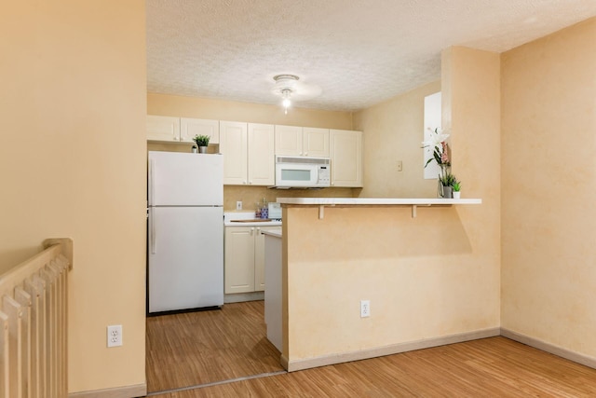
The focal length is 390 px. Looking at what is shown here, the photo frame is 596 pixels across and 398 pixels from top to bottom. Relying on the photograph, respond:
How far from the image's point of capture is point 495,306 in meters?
3.41

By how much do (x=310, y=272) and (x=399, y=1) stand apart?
1870 mm

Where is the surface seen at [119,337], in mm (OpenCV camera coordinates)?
(-1043, 812, 2297)

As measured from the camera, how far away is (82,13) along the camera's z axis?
2.21m

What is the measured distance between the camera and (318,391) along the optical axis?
2381mm

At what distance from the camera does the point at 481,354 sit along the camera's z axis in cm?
297

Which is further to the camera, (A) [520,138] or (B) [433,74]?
(B) [433,74]

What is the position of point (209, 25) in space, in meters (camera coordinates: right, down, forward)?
(-0.65, -1.26, 2.86)

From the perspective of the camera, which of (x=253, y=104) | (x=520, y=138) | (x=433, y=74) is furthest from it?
(x=253, y=104)

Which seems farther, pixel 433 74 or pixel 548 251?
pixel 433 74

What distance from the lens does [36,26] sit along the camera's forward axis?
212 cm

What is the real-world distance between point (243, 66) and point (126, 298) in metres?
2.37

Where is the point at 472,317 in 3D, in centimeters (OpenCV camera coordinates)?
(147, 100, 331)

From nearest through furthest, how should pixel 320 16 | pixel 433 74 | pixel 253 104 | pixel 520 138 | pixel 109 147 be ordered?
pixel 109 147
pixel 320 16
pixel 520 138
pixel 433 74
pixel 253 104

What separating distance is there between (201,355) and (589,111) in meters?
3.30

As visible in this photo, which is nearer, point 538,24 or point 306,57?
point 538,24

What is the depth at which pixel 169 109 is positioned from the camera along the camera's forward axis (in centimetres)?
478

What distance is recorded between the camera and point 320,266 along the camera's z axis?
278 cm

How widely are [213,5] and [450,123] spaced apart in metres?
2.04

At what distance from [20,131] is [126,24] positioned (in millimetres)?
839

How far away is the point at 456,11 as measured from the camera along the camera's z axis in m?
2.63

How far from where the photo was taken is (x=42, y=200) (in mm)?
2148

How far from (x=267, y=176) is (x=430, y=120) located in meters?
2.13
